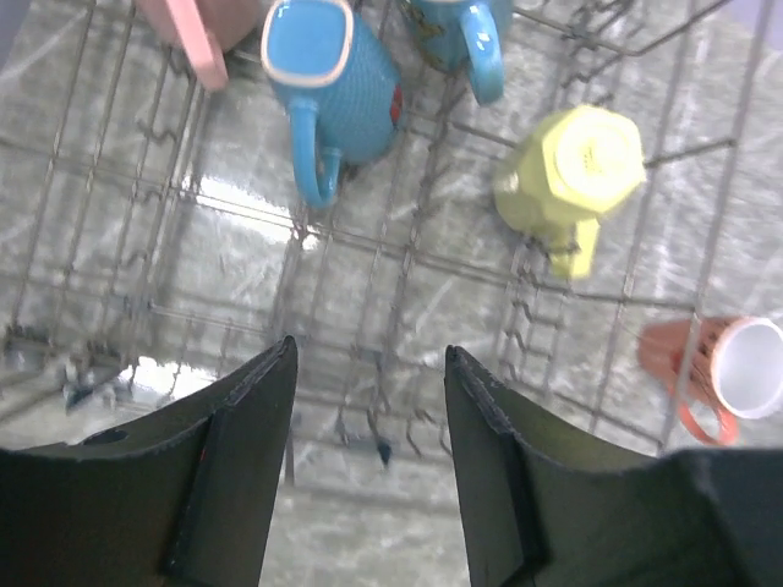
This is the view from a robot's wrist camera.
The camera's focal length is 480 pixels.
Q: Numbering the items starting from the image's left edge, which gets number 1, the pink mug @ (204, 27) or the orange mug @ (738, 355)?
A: The pink mug.
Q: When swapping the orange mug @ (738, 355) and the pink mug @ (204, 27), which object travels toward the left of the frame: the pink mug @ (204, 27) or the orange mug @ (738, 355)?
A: The orange mug.
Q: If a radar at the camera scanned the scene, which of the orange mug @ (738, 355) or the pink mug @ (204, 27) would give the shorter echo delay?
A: The pink mug.
